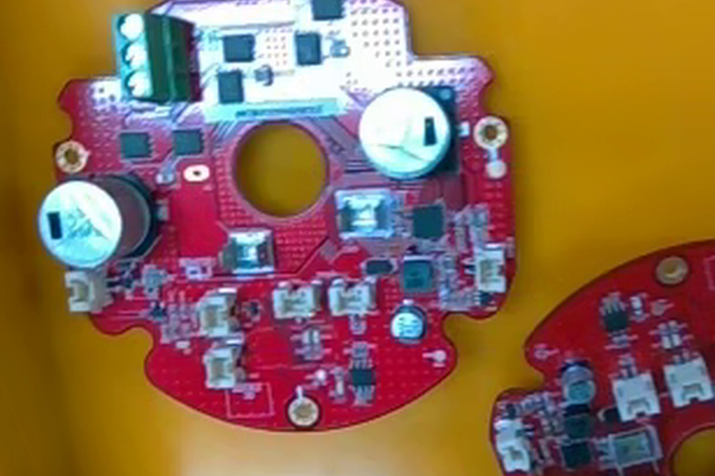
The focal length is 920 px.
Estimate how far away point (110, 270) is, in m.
0.18
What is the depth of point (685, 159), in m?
0.18
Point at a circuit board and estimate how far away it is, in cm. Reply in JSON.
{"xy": [356, 305], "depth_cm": 18.4}
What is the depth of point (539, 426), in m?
0.20
